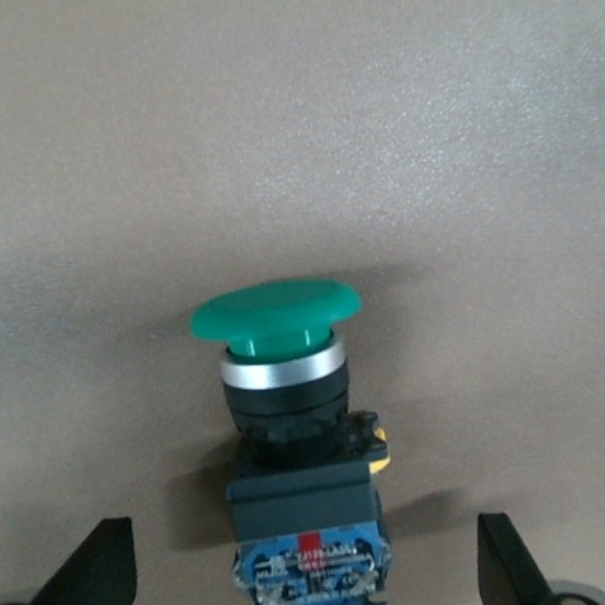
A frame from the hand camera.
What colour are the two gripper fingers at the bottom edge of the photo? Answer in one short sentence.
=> The gripper fingers are black.
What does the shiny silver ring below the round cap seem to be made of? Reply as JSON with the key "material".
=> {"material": "metal"}
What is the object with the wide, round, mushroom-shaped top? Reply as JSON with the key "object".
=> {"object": "push button switch"}
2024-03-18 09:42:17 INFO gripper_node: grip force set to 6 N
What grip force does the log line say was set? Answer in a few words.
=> 6 N
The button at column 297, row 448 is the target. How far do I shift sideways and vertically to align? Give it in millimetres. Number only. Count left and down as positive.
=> (+0, -32)
